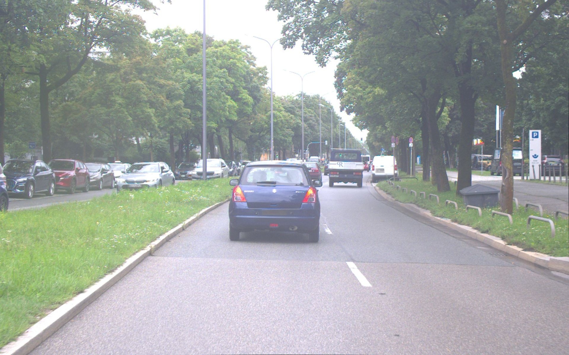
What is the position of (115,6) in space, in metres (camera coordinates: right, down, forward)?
(-8.73, -8.70, 53.10)

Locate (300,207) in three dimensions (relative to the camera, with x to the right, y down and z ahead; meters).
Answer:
(0.31, 0.58, 17.69)

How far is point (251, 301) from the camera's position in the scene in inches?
446

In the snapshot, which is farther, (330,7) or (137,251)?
(330,7)

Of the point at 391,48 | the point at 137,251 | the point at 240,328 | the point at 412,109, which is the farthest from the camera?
the point at 412,109

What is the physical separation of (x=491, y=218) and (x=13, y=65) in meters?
29.6

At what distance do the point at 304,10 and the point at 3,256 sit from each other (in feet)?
90.1

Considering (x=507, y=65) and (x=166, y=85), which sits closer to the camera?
(x=507, y=65)

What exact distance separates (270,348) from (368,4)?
78.0 ft

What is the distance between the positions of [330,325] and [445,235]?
13207 mm

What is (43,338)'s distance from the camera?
320 inches

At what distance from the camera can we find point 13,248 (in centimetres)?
1444

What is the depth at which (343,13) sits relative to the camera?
127 ft

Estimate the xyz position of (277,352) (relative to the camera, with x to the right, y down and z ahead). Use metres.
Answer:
(-0.04, 1.45, 8.31)

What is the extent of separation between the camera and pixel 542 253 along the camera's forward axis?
17114 millimetres

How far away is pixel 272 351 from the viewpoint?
8.24 metres

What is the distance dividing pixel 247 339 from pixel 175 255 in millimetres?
7823

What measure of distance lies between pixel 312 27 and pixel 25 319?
2985cm

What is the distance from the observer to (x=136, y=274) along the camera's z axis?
13143 millimetres

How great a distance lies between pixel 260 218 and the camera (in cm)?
1772

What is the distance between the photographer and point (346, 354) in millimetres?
8239

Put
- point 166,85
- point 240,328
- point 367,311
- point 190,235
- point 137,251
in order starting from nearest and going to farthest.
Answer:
1. point 240,328
2. point 367,311
3. point 137,251
4. point 190,235
5. point 166,85

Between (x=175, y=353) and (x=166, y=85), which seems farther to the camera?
(x=166, y=85)
